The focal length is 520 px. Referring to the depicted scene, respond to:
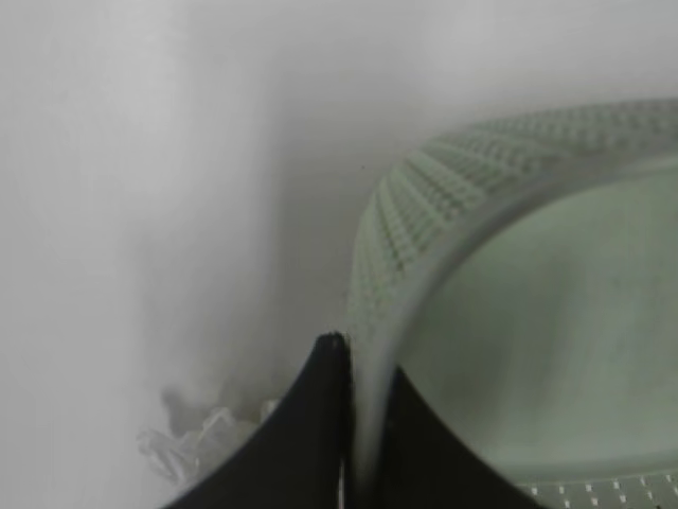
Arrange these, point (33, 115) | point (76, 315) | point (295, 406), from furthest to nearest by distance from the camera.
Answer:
point (76, 315) → point (33, 115) → point (295, 406)

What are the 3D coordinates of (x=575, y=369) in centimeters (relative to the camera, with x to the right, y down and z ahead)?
(7.9, 4.4, 17.5)

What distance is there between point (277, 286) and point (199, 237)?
0.03 meters

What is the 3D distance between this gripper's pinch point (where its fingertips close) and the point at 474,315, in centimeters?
6.4

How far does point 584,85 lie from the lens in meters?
0.19

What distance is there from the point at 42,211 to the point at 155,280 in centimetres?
4.3

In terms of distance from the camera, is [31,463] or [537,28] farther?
[31,463]

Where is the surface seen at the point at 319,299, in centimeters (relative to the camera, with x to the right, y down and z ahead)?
(-0.8, 2.4, 20.2)

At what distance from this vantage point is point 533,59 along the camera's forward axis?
0.18 meters

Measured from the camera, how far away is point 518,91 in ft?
0.62

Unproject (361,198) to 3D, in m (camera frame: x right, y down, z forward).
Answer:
(0.008, -0.014, 0.192)

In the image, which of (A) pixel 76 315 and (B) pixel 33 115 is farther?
(A) pixel 76 315

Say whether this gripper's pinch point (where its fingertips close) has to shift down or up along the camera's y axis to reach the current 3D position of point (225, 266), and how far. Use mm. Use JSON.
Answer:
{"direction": "up", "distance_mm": 21}

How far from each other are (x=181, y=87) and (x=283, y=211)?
0.05m

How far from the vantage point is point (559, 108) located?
0.19m

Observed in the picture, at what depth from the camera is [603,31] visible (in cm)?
18.6

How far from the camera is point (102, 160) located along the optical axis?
6.87 inches

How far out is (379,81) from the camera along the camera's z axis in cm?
18.0

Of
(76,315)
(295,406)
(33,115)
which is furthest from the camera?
(76,315)

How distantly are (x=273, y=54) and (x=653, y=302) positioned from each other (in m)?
0.15

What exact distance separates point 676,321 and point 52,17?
22.0cm

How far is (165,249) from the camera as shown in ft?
0.61

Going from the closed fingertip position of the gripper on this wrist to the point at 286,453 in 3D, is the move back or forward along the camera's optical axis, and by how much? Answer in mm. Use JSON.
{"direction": "back", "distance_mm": 47}

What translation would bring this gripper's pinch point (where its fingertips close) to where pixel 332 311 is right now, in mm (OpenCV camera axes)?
(-5, -3, 84)

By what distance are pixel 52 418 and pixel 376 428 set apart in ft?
0.56

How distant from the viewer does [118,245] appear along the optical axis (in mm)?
184
